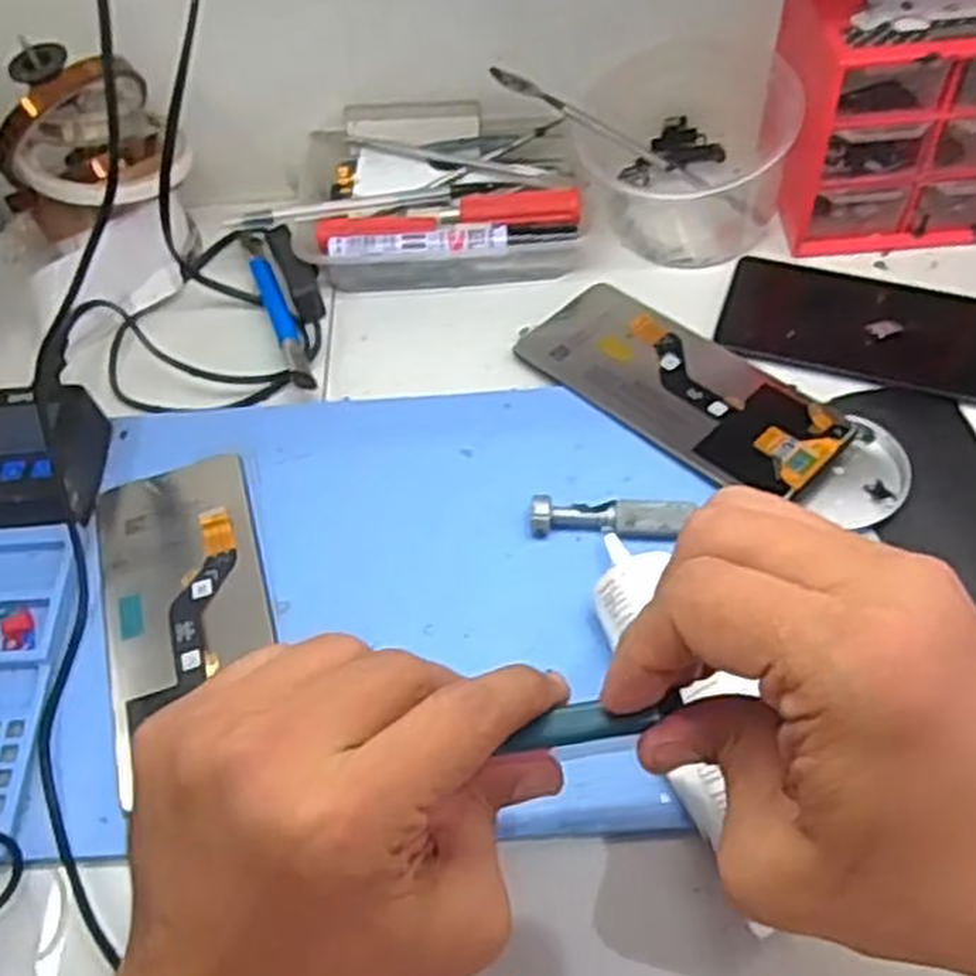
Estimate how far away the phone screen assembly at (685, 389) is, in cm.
48.9
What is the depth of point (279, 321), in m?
0.528
